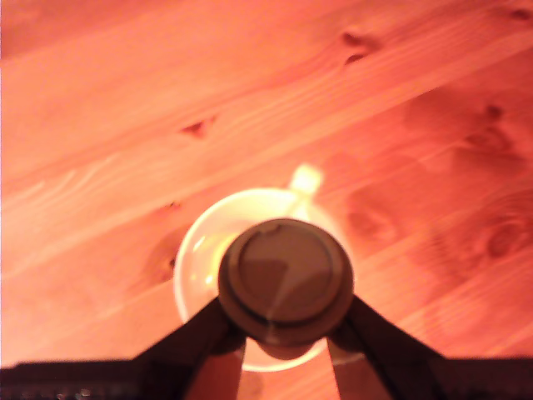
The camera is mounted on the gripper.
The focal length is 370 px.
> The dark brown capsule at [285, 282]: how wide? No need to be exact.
3 cm
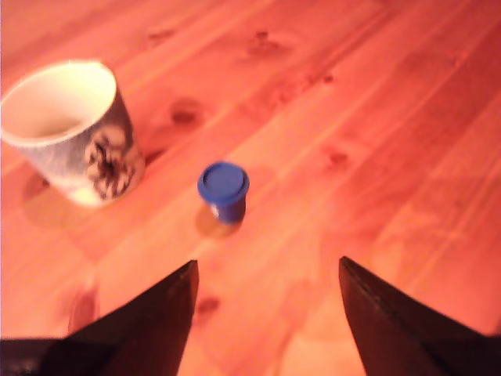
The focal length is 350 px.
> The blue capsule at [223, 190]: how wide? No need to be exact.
3 cm
